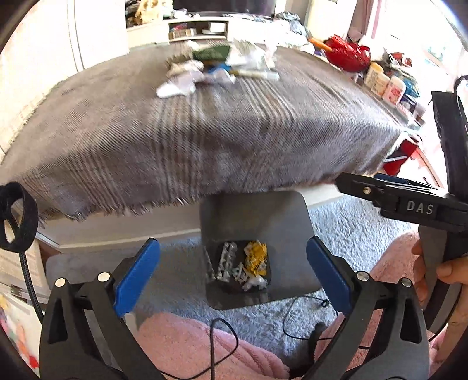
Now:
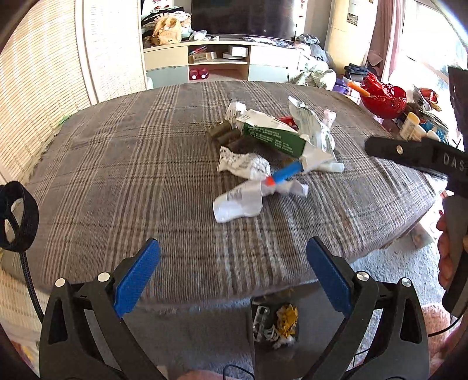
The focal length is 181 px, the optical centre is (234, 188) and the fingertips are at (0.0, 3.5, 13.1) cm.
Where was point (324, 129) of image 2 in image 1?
[259, 51]
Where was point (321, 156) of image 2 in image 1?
[254, 66]
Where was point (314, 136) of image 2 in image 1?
[249, 55]
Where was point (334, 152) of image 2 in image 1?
[271, 69]
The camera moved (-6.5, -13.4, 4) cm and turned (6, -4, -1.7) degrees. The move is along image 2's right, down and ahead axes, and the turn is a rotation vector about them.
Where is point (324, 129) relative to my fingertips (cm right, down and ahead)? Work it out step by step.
In image 1: (259, 51)
Lens distortion: too large to triangulate
Depth by eye: about 23.8 cm
Right of the camera: about 13.5 cm
Down from the camera: about -9.0 cm
From the fingertips = (right, down, depth) - fingertips = (13.5, -9.0, 23.8) - (0.0, 3.5, 13.1) = (13.5, -12.5, 10.7) cm
If I closed now, would that point be between the fingertips? no
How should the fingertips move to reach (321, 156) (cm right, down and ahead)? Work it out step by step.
In image 1: (254, 66)
Lens distortion: too large to triangulate
Depth by eye: about 19.7 cm
Right of the camera: about 10.5 cm
Down from the camera: about -3.8 cm
From the fingertips = (right, down, depth) - fingertips = (10.5, -3.8, 19.7) - (0.0, 3.5, 13.1) = (10.5, -7.3, 6.6) cm
If I closed now, would that point be between the fingertips? no
